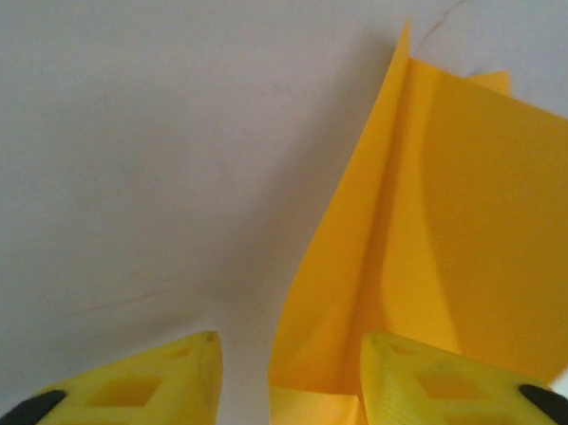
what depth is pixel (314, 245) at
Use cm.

About 11.3 cm.

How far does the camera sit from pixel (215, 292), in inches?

Approximately 4.2 in.

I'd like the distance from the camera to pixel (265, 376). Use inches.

Pixel (265, 376) sits about 4.6 in away.

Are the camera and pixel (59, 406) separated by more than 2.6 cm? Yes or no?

Yes

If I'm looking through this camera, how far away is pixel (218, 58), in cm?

Roughly 9.3 cm from the viewpoint.

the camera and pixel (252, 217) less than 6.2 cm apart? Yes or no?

No

